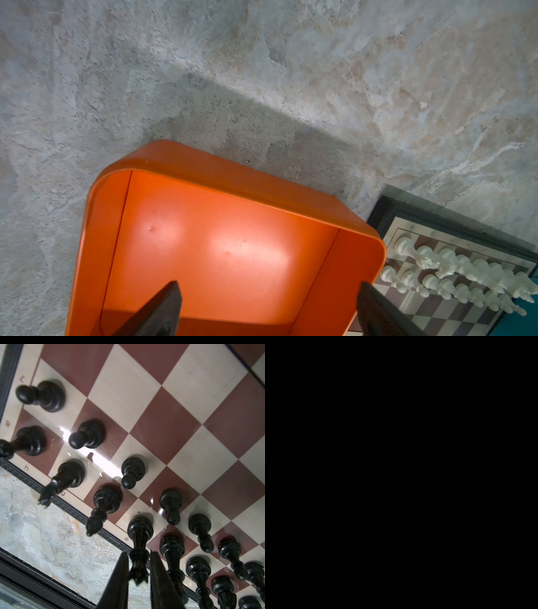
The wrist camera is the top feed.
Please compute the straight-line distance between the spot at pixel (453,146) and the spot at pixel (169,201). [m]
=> 0.27 m.
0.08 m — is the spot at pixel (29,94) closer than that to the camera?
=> No.
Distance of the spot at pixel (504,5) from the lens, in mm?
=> 175 mm.
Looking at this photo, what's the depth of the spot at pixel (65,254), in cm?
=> 15 cm.
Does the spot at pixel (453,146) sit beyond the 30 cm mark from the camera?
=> No.
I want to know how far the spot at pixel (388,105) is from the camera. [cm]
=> 18 cm.
